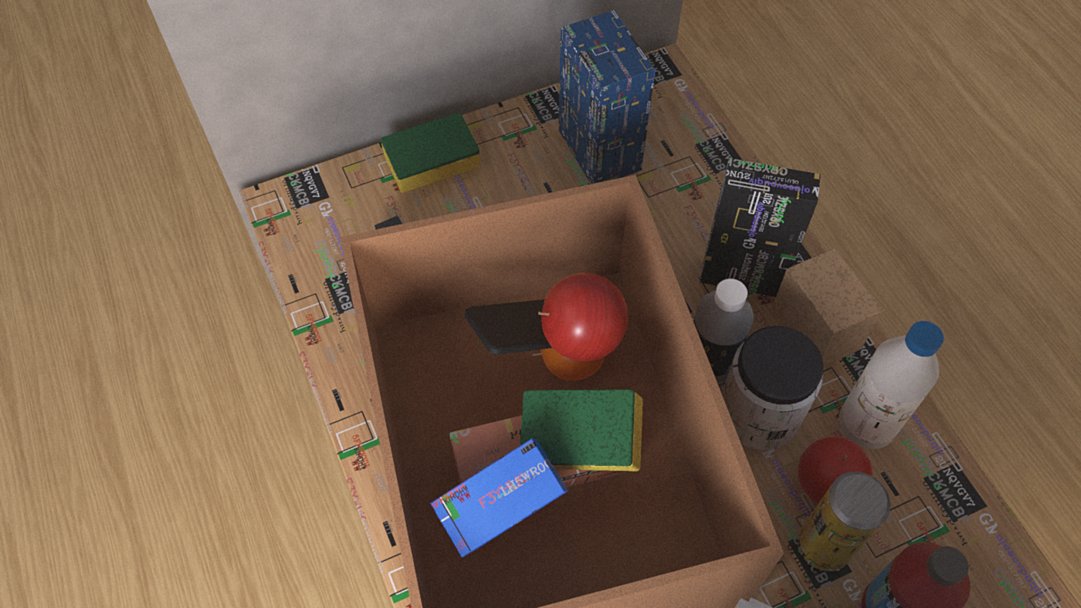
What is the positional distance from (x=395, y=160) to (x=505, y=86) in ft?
0.624

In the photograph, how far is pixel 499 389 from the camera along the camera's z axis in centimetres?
107.5

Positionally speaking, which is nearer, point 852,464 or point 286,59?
point 852,464

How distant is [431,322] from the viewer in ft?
3.667

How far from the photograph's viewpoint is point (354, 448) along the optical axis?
3.424 ft

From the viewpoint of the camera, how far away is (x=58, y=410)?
5.823ft

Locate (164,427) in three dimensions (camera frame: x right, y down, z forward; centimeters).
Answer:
(-65.8, 21.7, 175.8)

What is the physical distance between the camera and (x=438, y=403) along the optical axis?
3.500ft

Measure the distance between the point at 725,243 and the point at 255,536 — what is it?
0.994 m

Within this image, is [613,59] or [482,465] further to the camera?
[613,59]

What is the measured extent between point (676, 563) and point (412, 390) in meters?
0.327

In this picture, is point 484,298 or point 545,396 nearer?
point 545,396

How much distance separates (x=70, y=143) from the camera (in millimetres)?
2088

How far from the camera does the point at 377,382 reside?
894 mm

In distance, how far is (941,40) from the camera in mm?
2235

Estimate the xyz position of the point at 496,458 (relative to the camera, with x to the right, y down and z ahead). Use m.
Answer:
(-0.041, 0.144, 0.933)

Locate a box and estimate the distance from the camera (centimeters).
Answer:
(759, 224), 103.2 centimeters

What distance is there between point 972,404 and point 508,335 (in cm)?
114.2
